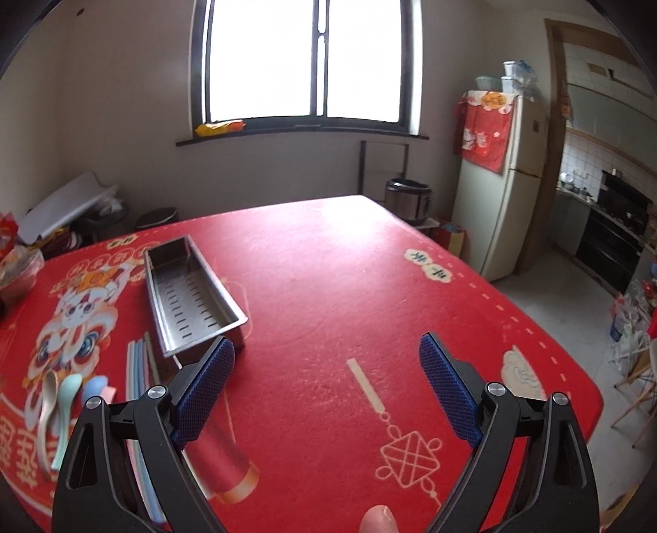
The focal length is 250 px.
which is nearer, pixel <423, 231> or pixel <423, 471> Pixel <423, 471>.
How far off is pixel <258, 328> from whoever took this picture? 30.0 cm.
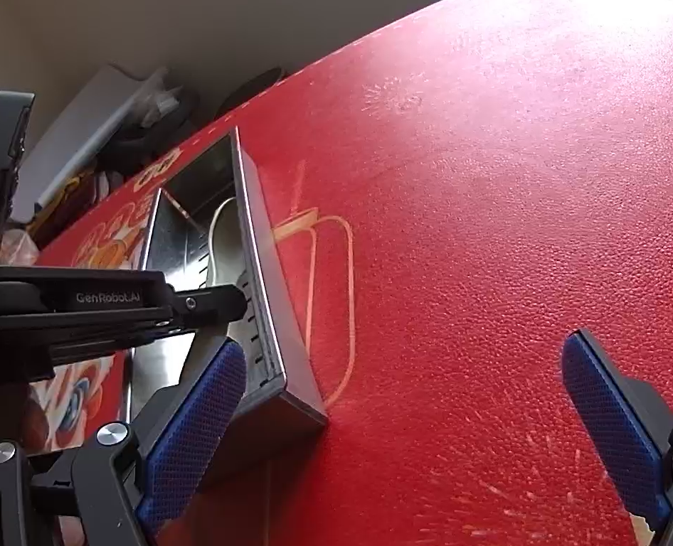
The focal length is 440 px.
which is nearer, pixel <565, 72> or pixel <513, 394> Pixel <513, 394>.
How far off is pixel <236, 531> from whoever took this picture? 16.3 cm.
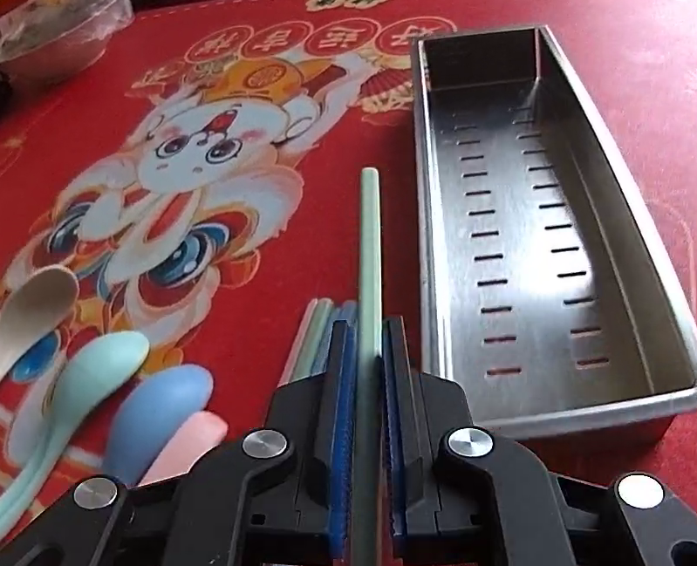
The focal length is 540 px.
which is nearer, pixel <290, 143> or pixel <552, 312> Pixel <552, 312>.
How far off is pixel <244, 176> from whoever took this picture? 34.4 cm.
